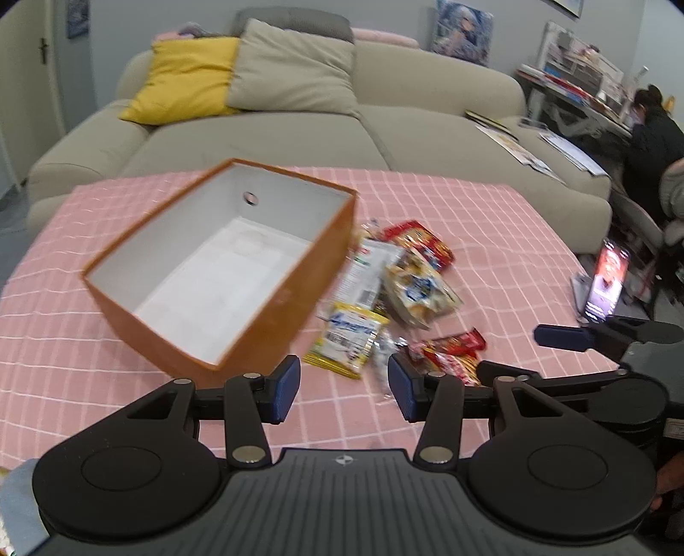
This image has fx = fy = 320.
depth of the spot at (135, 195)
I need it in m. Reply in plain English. The depth of the spot at (135, 195) is 0.55 m.
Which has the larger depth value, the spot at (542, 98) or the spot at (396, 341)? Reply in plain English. In terms of distance to the camera, between the spot at (542, 98) and the spot at (396, 341) the larger belongs to the spot at (542, 98).
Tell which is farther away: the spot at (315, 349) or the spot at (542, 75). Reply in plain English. Depth comparison of the spot at (315, 349) and the spot at (542, 75): the farther is the spot at (542, 75).
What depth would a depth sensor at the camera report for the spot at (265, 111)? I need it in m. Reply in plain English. The camera is separated from the spot at (265, 111) by 0.90 m.
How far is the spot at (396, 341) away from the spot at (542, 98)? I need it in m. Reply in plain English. The actual distance between the spot at (396, 341) and the spot at (542, 98) is close to 1.73 m.
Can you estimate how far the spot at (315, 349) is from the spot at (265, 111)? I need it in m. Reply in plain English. The straight-line distance between the spot at (265, 111) and the spot at (315, 349) is 0.87 m.
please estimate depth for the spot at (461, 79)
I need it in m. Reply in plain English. The camera sees the spot at (461, 79) at a depth of 1.19 m.
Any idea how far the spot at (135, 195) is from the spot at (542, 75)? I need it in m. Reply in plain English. Straight-line distance, the spot at (135, 195) to the spot at (542, 75): 1.83 m.
